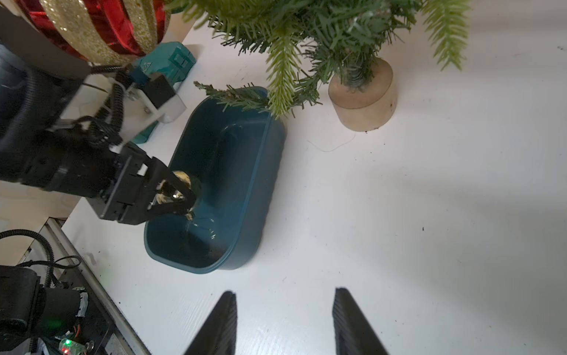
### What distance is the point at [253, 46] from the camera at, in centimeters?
15.4 centimeters

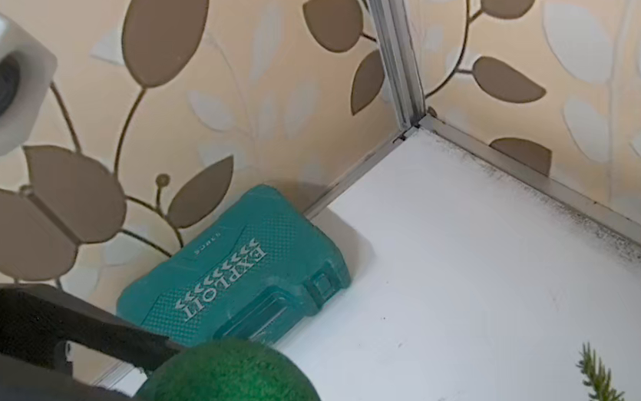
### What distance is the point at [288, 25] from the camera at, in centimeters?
64.4 centimeters

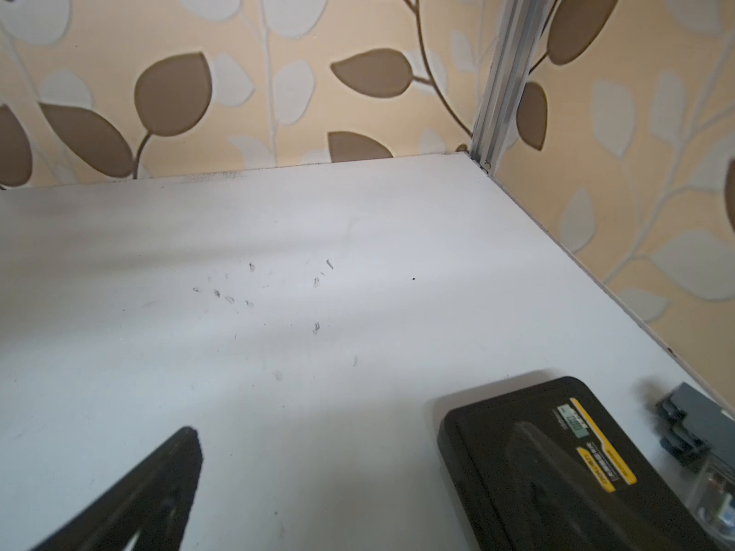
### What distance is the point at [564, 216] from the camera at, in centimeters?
37.6 centimeters

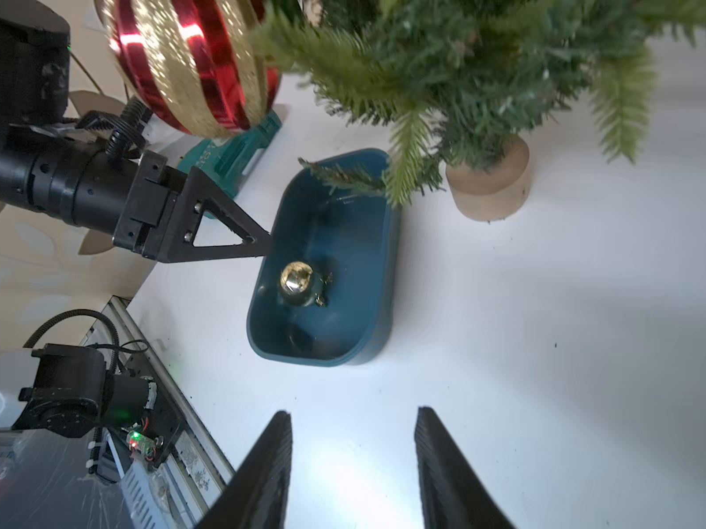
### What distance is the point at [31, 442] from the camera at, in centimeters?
56.0 centimeters

